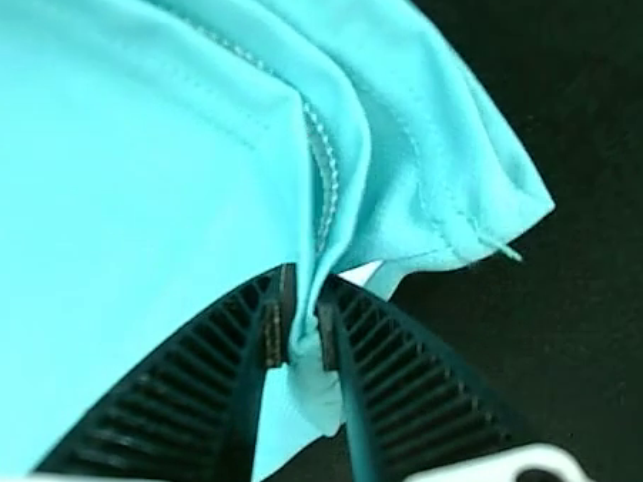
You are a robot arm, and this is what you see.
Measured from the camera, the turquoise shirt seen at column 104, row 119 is 15.5 centimeters away.
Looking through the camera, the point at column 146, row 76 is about 14.7 centimeters away.
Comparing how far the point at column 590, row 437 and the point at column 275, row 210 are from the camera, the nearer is the point at column 275, row 210.
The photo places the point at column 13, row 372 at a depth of 19.3 centimeters.
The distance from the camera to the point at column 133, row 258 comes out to 17.4 centimeters.
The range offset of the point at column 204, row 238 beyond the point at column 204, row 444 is 7.8 centimeters.
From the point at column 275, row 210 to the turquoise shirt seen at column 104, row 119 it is 4.6 centimeters.
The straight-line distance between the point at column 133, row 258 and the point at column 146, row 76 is 5.0 centimeters.
